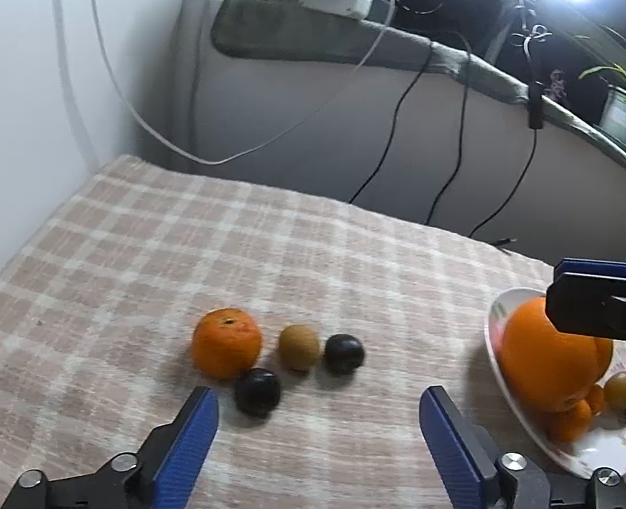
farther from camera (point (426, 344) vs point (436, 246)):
Point (436, 246)
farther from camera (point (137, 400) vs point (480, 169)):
Point (480, 169)
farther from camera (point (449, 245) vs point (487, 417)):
Point (449, 245)
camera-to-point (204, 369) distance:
169 mm
